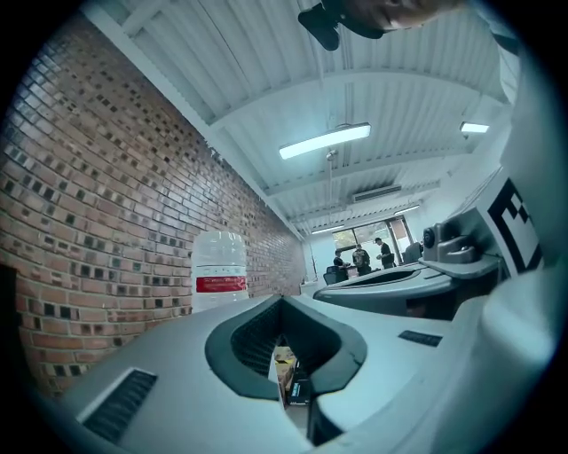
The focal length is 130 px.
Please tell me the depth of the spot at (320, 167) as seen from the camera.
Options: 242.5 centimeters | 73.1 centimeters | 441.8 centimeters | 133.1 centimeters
242.5 centimeters
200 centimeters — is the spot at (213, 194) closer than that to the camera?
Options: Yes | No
Yes
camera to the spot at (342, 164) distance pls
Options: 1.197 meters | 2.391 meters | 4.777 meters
2.391 meters
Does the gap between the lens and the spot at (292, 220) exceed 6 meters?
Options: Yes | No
No
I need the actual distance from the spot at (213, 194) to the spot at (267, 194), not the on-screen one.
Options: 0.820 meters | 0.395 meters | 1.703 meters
1.703 meters
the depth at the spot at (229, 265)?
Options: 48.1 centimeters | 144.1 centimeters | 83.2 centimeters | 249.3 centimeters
48.1 centimeters
